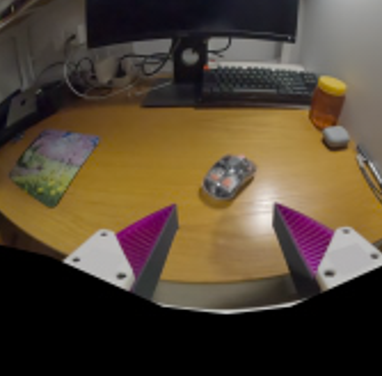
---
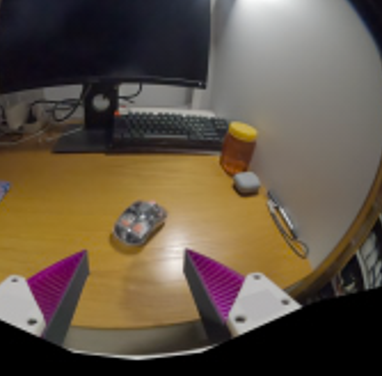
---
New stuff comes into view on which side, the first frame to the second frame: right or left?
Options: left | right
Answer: right
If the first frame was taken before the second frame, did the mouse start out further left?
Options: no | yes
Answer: no
